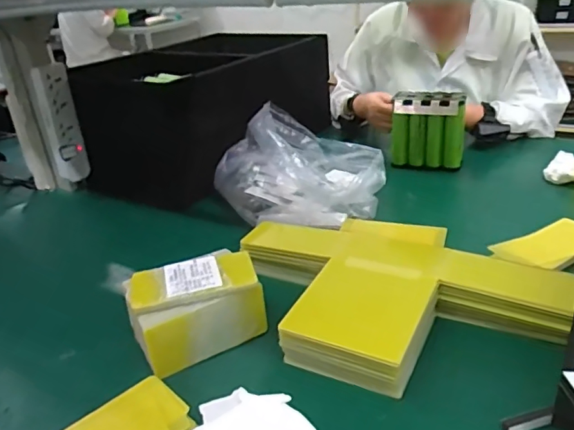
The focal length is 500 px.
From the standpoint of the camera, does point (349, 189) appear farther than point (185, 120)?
No

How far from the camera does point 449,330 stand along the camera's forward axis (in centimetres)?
56.6

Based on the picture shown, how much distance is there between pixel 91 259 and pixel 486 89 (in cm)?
91.7

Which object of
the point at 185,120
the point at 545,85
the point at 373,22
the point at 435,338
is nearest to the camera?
the point at 435,338

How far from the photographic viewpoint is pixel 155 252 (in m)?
0.928

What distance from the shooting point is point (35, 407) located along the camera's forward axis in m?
0.530

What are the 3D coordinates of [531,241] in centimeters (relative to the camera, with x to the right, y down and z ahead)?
(34.4, 3.7, 70.0)

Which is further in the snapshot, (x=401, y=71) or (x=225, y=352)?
(x=401, y=71)

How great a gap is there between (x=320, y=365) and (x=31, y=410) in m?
0.303

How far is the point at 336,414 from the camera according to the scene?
0.474 m

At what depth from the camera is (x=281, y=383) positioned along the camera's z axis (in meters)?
0.519

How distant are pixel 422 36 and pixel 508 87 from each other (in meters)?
0.225

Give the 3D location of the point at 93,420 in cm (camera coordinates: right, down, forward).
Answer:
(-18.1, 19.2, 47.4)

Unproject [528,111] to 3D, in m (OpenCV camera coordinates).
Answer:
(0.515, -0.222, 1.059)

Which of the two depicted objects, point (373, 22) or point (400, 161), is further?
point (373, 22)

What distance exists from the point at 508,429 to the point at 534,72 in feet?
2.886

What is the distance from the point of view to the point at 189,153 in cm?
98.0

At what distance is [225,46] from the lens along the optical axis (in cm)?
129.0

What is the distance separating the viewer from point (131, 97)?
104.9cm

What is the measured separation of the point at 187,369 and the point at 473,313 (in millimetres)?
334

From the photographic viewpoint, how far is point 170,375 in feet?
1.787

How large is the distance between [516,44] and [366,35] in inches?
13.63

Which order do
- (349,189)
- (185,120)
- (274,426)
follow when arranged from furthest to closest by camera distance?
1. (185,120)
2. (349,189)
3. (274,426)
